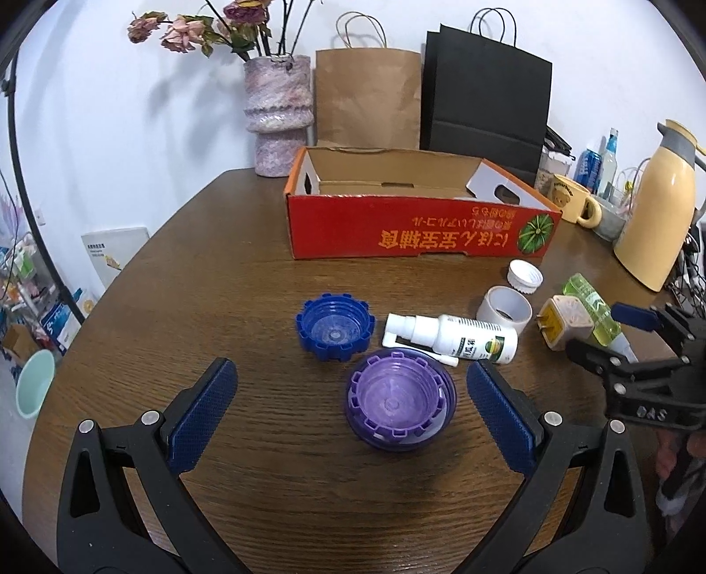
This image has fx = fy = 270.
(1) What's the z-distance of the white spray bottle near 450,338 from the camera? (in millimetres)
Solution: The depth is 169 mm.
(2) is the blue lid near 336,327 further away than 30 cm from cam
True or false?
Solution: False.
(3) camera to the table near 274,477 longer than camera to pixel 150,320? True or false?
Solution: False.
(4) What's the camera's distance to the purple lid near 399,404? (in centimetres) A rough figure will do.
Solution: 14 cm from the camera.
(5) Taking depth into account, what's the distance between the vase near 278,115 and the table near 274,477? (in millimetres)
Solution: Best guess: 482 mm.
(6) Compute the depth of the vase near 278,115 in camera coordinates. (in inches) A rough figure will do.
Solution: Estimated at 15 in.
